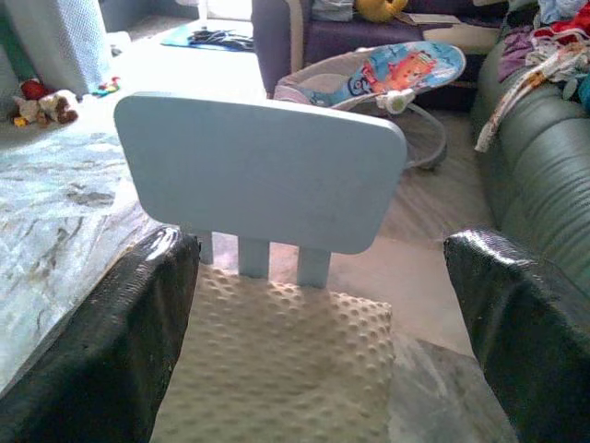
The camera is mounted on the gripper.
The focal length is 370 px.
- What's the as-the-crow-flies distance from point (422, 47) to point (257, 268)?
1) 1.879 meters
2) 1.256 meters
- 2
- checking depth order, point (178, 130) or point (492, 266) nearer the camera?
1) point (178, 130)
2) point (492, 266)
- 2
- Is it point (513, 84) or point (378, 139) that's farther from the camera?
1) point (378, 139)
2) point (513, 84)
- 2
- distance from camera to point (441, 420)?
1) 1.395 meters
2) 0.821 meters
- 2
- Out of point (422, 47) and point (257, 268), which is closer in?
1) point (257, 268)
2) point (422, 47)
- 1
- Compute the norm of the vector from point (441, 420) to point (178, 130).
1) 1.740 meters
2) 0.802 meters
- 2
